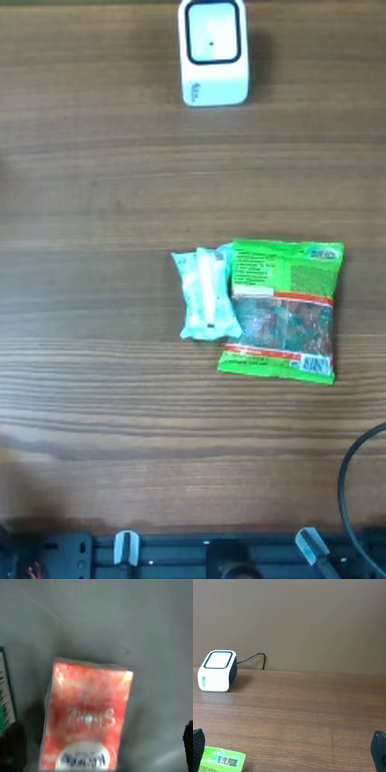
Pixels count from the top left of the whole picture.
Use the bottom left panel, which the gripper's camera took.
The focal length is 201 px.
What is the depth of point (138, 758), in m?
0.18
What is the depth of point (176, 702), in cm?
17.6
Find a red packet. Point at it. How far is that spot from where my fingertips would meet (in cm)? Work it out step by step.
Where the fingertips would meet: at (104, 732), depth ≈ 9.5 cm
Red packet: at (84, 716), depth ≈ 11.5 cm
Forward = object depth - fingertip depth = 11.5 - 9.5 = 2.0 cm
Right of the fingertips ≈ -1.2 cm
Down from the fingertips ≈ -0.2 cm
Distance = √(forward² + right² + down²) = √(2.0² + (-1.2)² + (-0.2)²) = 2.3 cm
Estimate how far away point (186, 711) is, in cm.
18.0
